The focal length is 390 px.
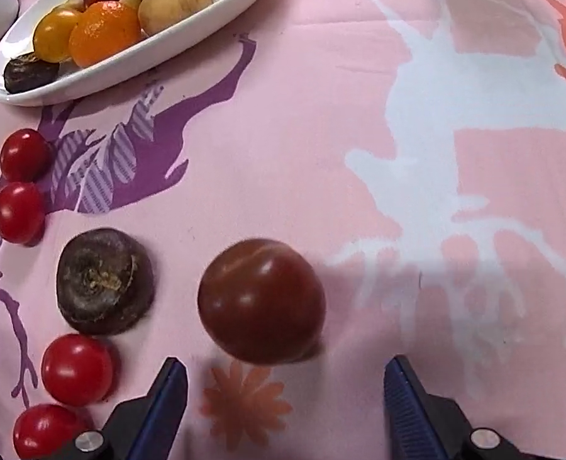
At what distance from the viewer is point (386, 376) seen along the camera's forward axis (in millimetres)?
115

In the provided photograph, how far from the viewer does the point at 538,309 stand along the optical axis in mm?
116

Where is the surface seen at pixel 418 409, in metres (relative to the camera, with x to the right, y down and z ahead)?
(0.034, 0.044, 0.084)

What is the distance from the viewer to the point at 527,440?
98mm

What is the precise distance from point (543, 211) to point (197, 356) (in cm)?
14.7

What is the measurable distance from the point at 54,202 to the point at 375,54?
186mm

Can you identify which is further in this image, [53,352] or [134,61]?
[134,61]

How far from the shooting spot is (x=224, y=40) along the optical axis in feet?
0.71

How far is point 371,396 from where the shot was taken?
4.62 inches

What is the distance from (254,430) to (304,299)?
0.05 m

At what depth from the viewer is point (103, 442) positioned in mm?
69

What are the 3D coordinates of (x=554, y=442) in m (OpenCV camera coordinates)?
(0.095, 0.071, 0.094)

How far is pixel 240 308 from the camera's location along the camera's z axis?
0.11 meters

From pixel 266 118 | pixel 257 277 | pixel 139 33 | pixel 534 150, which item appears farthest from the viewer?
pixel 139 33

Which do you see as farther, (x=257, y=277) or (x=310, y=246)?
(x=310, y=246)

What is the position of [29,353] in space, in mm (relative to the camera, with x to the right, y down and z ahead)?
(-117, 54, 144)

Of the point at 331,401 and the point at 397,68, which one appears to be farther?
the point at 397,68

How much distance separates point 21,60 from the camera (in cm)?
21.2

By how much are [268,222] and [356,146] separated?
2.00 inches

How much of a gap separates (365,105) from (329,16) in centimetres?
8.3

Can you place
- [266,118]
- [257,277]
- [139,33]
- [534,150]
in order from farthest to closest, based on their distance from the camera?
[139,33]
[266,118]
[534,150]
[257,277]

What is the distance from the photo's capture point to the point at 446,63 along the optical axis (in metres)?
0.17

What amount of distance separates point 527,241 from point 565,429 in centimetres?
7.2
